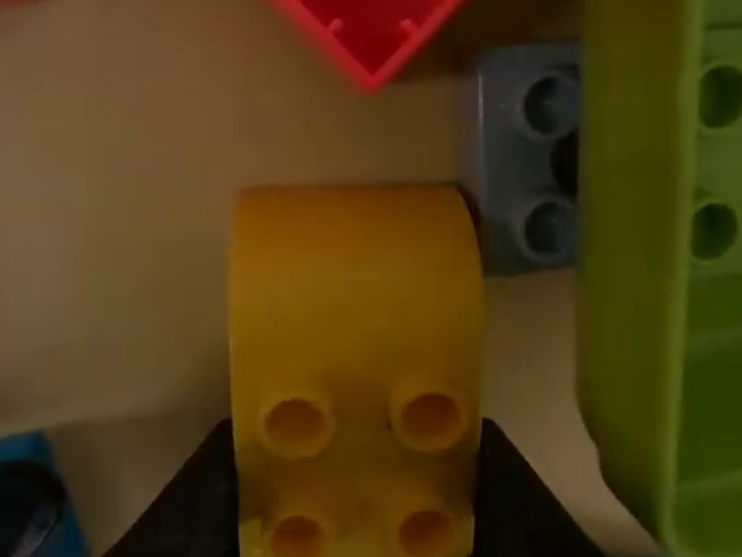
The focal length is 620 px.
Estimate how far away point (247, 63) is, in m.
0.09
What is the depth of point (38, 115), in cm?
8.5
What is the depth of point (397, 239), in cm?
7.7
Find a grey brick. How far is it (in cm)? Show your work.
Position in the image: (529, 158)
Opposite edges: (517, 274), (523, 45)
Span in the image = √((523 − 517)² + (274 − 45)²) = 229 px
Physical span ≈ 3.1 cm
Depth = focal length × physical span / span in the image = 620 × 3.1 / 229 = 8.4 cm
